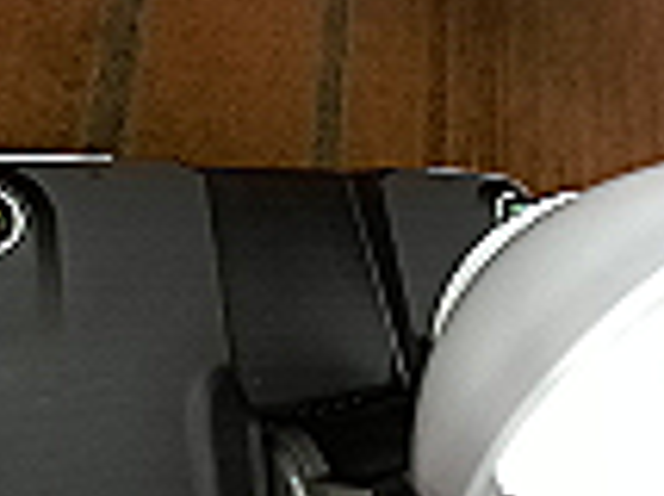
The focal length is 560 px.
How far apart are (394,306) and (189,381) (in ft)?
0.71

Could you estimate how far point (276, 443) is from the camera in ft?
1.37

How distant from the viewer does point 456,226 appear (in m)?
0.62

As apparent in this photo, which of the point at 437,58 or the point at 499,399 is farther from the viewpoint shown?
the point at 437,58

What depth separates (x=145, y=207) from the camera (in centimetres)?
48.0

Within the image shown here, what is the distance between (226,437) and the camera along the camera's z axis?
43.8 centimetres

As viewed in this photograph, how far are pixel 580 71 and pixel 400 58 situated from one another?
18.35 inches

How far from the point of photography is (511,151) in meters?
1.08

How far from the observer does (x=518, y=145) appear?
109.3 centimetres

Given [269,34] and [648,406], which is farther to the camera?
[269,34]

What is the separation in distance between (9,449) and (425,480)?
39.7 centimetres

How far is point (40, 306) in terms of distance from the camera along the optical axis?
435mm

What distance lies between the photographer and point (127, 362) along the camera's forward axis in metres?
0.45

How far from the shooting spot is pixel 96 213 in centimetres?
46.3

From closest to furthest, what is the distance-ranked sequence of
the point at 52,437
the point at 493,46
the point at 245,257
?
the point at 52,437
the point at 245,257
the point at 493,46

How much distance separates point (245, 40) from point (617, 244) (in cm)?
83.3

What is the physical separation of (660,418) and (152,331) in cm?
39.1

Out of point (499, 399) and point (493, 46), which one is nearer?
point (499, 399)

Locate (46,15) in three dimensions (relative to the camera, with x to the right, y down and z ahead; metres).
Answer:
(-0.363, -0.296, 0.730)

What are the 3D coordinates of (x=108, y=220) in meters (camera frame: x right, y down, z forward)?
(-0.183, -0.023, 0.466)

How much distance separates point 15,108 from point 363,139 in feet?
1.62

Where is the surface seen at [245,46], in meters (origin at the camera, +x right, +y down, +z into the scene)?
(-0.130, -0.303, 0.856)

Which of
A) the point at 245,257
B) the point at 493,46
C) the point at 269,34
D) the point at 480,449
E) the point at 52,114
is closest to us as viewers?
the point at 480,449
